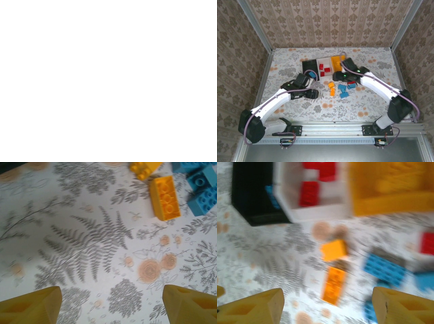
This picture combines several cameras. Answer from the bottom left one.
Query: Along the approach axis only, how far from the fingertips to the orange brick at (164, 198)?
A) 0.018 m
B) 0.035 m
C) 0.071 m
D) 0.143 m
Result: D
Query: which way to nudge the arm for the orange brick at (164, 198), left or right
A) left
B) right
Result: B
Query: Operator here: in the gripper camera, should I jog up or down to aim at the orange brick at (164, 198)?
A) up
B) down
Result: A
